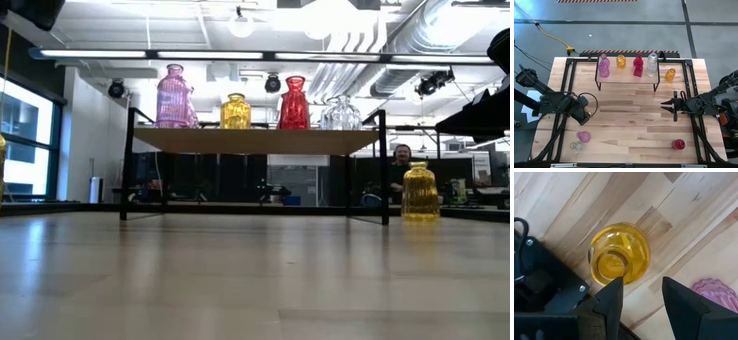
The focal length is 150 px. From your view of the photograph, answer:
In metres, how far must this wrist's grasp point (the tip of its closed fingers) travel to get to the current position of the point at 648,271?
0.137

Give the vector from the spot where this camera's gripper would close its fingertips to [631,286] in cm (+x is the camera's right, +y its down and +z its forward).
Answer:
(-0.4, 3.1, 14.5)

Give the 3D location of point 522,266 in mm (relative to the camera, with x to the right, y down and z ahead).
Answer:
(-155, 17, 230)

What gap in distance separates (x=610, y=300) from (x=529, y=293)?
0.172 meters

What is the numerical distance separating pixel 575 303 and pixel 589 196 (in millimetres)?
166

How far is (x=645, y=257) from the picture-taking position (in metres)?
0.158

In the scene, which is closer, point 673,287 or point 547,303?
point 673,287

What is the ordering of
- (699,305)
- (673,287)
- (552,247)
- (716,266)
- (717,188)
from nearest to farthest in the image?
(699,305)
(673,287)
(717,188)
(716,266)
(552,247)

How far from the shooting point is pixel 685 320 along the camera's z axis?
0.071m

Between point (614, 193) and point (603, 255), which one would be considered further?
point (614, 193)

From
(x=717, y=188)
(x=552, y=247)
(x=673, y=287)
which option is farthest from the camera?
(x=552, y=247)

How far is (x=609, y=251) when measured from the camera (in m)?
0.149

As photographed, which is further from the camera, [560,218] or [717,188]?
[560,218]

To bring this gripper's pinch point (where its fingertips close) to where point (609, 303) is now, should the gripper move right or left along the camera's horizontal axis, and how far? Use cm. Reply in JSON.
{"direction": "left", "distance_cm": 2.1}

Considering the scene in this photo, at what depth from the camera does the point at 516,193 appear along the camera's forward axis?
23.7cm

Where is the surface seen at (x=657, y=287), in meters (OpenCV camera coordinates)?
(0.052, 0.052, 0.249)

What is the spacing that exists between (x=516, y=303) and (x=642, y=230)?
183 mm

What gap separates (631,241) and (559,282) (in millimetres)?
150

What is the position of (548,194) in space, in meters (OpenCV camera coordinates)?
(-0.117, -0.093, 0.232)

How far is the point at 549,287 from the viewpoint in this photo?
8.51 inches

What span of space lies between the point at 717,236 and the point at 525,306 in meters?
0.277

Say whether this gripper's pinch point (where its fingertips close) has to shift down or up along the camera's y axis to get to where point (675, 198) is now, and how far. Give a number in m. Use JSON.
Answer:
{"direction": "up", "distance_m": 0.102}

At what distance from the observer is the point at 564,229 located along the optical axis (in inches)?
9.55

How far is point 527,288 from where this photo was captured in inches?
7.71

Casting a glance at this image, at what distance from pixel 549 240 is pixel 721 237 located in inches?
10.52

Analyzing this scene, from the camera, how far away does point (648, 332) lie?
27.4 centimetres

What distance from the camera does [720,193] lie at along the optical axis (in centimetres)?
20.5
